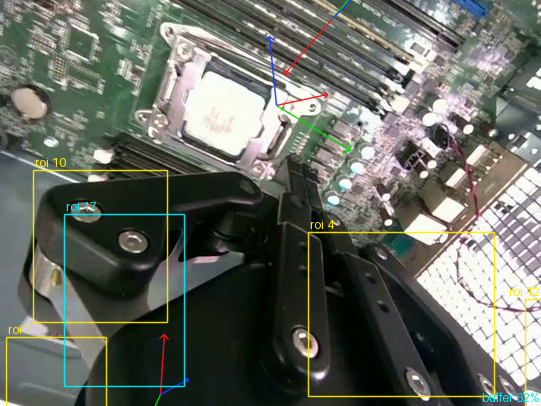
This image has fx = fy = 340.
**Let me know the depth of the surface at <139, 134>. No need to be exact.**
0.22 metres

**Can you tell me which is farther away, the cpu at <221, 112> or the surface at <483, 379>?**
the cpu at <221, 112>

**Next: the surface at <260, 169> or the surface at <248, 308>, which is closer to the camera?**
the surface at <248, 308>

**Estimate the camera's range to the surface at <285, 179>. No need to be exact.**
0.14 metres

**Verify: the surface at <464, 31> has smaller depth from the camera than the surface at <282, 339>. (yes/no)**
no

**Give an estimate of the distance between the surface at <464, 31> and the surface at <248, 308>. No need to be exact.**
0.20 metres

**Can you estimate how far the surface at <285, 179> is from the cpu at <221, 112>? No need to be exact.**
0.08 metres

